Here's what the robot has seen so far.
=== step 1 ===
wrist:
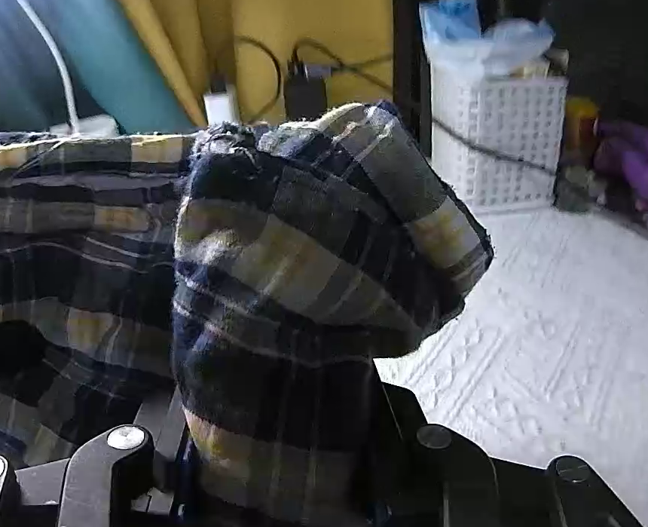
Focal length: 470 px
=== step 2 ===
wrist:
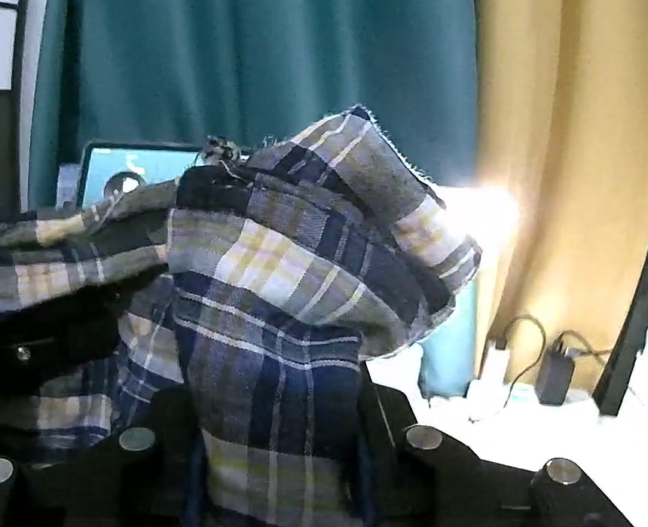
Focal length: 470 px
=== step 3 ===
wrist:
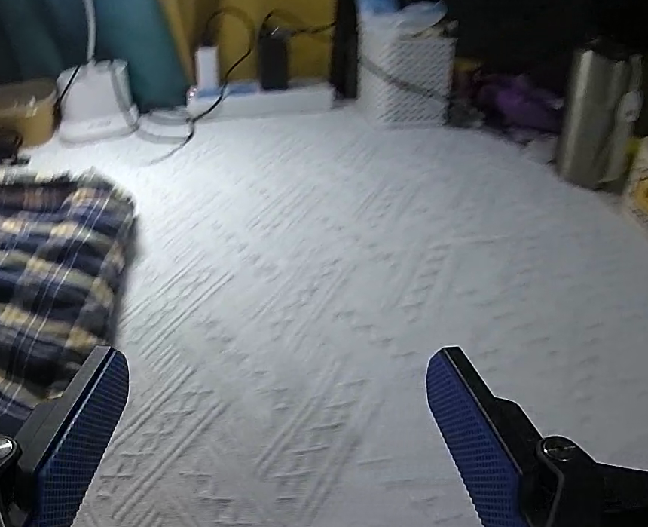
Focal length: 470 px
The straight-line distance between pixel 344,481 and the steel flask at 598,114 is 0.416m.
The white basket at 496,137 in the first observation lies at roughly 0.327m from the camera.
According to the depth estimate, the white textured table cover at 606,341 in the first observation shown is 0.253m from the camera.
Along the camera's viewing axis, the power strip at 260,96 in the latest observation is 0.559m out.
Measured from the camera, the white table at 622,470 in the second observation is 0.437m away.
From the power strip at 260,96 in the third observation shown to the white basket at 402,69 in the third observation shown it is 0.184m.
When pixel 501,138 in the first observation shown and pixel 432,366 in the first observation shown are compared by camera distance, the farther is pixel 501,138 in the first observation shown.
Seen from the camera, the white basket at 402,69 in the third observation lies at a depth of 0.504m.
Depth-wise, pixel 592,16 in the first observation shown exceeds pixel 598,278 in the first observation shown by 0.066m.
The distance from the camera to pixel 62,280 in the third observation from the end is 0.114m.
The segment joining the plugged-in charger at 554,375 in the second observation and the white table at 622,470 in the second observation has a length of 0.159m.
